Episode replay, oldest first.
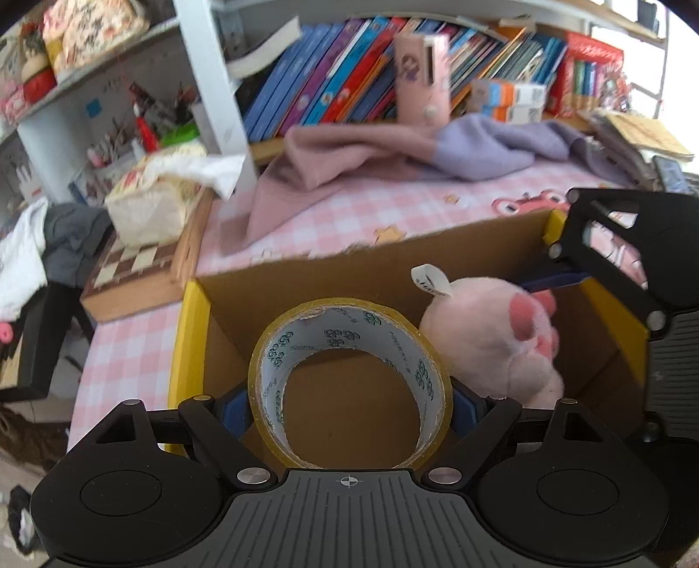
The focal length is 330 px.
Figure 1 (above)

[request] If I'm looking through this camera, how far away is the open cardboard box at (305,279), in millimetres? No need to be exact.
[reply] 186
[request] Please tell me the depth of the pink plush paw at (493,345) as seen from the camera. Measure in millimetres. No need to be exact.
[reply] 132
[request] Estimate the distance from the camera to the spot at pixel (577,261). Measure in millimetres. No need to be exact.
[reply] 117
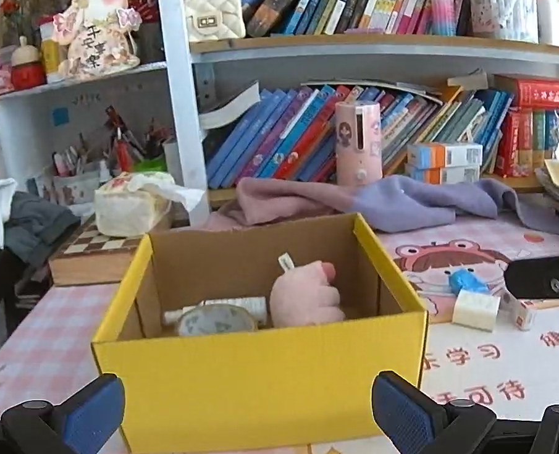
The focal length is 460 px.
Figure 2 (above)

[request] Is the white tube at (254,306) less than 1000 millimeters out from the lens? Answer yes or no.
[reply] Yes
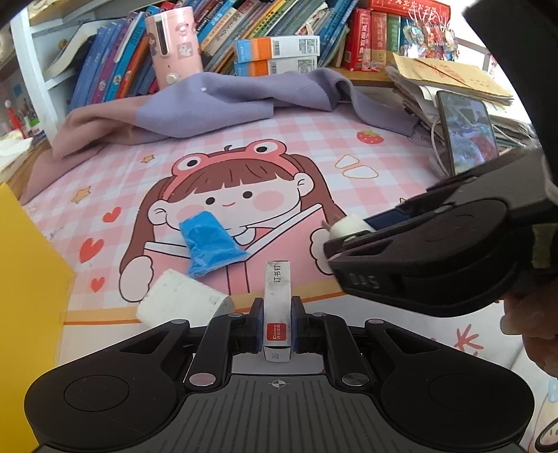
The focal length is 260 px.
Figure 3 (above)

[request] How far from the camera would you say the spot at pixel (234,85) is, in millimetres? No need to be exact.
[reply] 328
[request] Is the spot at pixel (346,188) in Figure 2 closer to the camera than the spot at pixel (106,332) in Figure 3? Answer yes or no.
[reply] No
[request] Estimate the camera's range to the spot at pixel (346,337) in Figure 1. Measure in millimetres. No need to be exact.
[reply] 156
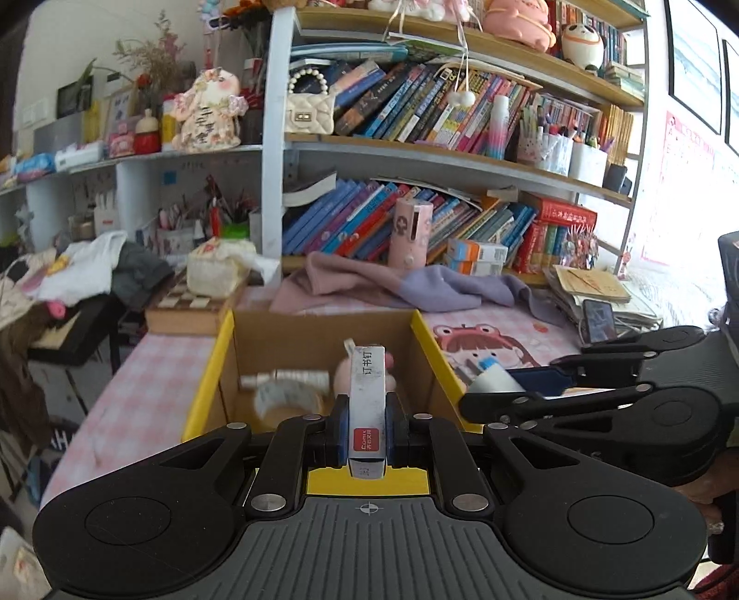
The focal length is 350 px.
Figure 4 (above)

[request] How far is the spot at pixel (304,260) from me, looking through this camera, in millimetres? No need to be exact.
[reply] 786
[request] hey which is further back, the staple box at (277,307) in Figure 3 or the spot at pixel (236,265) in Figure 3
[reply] spot at pixel (236,265) in Figure 3
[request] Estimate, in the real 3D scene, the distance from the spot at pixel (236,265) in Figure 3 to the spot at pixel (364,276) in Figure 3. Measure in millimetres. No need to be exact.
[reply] 122
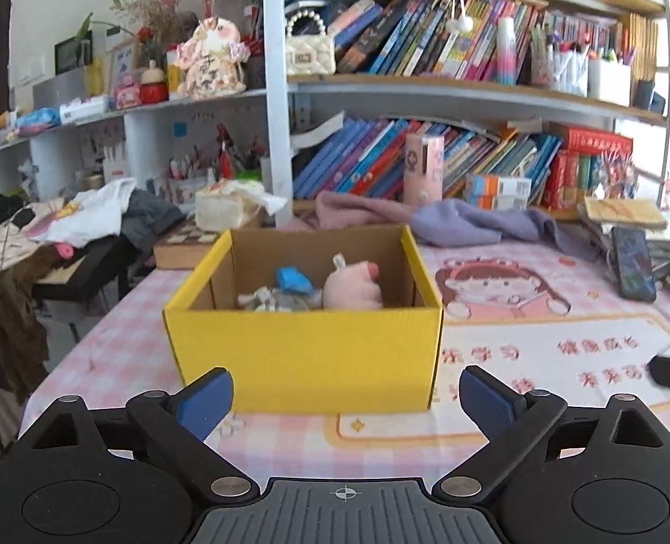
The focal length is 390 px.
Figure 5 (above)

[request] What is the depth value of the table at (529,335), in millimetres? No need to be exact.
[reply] 470
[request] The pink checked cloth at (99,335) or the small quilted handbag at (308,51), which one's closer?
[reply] pink checked cloth
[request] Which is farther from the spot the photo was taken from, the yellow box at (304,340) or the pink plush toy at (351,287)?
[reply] pink plush toy
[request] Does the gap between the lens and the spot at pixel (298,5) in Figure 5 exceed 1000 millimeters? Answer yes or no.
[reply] No
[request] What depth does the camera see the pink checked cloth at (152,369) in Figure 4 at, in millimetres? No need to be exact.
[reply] 451
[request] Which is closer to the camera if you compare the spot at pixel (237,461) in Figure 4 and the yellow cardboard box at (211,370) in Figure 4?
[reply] spot at pixel (237,461) in Figure 4
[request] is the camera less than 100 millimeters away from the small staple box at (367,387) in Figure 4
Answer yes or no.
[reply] No
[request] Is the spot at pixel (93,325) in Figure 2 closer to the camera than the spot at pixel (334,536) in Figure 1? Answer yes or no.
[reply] No
